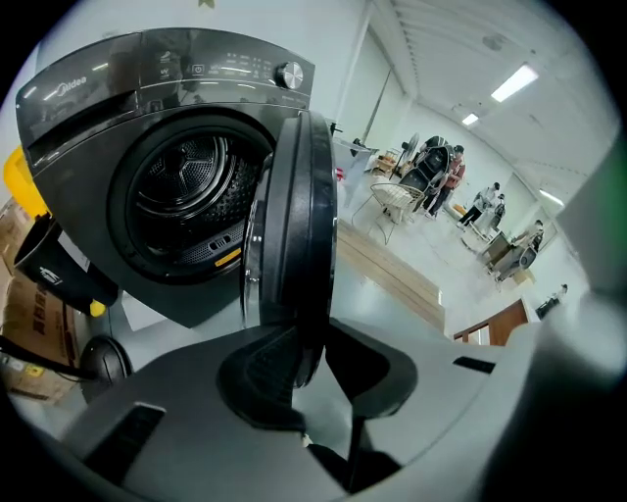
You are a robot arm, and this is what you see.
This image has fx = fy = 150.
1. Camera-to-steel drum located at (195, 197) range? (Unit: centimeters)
55.9 cm
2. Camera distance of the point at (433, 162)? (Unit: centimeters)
126.1 cm
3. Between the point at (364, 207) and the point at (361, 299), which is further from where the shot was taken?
the point at (364, 207)
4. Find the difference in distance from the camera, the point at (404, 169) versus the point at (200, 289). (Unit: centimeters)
286.9 cm
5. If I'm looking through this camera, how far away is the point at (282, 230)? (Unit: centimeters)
8.3 cm
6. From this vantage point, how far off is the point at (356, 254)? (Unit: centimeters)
114.7 cm
